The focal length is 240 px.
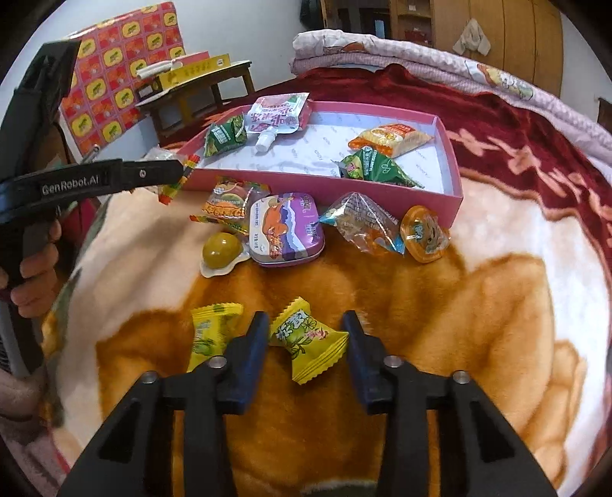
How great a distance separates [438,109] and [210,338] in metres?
0.526

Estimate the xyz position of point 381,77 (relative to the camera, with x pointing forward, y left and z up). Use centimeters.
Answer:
(48.2, -20.5, 49.1)

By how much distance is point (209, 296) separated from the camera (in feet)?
0.471

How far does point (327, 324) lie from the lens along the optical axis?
4.96 inches

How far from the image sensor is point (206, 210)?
0.164m

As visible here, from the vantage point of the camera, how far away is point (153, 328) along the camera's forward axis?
131 mm

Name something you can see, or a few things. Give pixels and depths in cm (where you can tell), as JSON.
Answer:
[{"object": "clear pyramid packet", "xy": [360, 222]}, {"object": "yellow candy", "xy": [306, 340], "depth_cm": 10.5}, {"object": "box", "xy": [325, 188], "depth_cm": 16.0}, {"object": "green jelly ball", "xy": [221, 249], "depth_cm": 15.0}, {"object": "purple tin", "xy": [282, 229], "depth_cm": 14.8}, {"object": "orange jelly cup", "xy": [425, 233], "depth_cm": 13.5}]

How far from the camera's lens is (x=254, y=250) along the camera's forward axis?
0.141m

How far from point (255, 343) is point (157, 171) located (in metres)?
0.131

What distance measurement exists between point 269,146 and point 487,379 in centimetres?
29.2

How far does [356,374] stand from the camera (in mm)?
82

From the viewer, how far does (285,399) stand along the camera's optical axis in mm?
103

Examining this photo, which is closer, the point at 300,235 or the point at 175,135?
the point at 300,235

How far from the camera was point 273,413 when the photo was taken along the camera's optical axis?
0.098 m

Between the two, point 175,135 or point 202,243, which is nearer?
point 202,243

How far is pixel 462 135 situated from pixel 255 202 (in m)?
0.327

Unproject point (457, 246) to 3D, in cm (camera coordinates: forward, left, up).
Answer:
(14.5, -10.8, 0.8)

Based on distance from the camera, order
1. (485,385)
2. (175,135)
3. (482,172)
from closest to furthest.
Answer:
(485,385), (482,172), (175,135)
